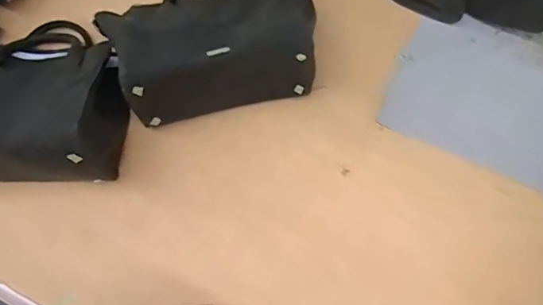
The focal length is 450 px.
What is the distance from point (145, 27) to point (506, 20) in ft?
1.626

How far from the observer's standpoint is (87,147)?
0.528m

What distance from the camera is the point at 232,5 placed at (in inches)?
25.63

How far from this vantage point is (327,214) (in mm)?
594

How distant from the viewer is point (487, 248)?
555 mm

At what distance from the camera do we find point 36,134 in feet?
1.715

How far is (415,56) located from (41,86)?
1.697 ft

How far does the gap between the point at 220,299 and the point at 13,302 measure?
248mm

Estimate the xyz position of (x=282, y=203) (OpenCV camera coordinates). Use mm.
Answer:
(16, 70, 606)

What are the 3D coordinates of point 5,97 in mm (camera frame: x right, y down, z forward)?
(-325, -67, 568)

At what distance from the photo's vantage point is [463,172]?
1.865ft

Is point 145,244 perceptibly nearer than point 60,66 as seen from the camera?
Yes

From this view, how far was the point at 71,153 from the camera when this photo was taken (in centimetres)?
51.5

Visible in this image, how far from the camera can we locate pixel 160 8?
25.62 inches

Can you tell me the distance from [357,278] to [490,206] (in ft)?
0.637

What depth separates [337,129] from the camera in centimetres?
62.2

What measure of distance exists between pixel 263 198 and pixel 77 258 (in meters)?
0.244

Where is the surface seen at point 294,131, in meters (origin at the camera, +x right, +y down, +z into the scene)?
(0.033, -0.029, 0.628)

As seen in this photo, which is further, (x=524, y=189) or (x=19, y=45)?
(x=19, y=45)

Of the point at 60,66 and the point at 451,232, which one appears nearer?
the point at 451,232

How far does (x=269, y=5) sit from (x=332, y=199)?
276 millimetres
